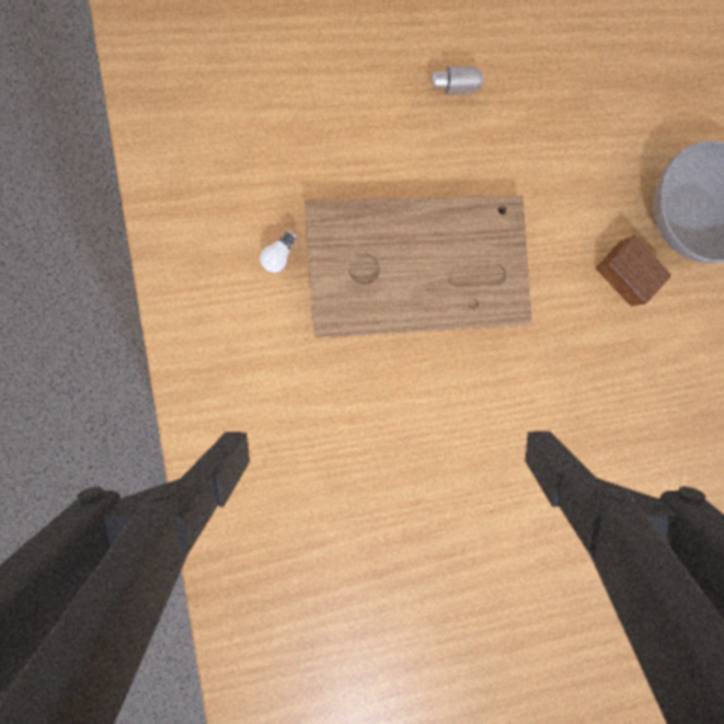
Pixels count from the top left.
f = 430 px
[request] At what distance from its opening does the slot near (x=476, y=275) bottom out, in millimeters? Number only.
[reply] 4
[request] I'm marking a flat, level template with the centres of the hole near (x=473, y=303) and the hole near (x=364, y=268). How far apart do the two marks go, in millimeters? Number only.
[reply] 97
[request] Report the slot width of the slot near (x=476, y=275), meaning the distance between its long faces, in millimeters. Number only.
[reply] 18
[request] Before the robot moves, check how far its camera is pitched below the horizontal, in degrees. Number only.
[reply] 84
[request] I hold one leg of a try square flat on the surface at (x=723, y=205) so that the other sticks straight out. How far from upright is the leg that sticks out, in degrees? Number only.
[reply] 28
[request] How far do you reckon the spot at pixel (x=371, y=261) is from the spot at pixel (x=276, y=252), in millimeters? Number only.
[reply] 78
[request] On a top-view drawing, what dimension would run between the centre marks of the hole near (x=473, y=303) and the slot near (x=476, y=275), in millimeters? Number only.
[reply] 24
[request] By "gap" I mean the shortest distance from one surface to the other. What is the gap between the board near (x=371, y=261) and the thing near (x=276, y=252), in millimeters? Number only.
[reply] 8
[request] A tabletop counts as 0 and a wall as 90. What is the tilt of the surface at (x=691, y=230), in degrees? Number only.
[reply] 0
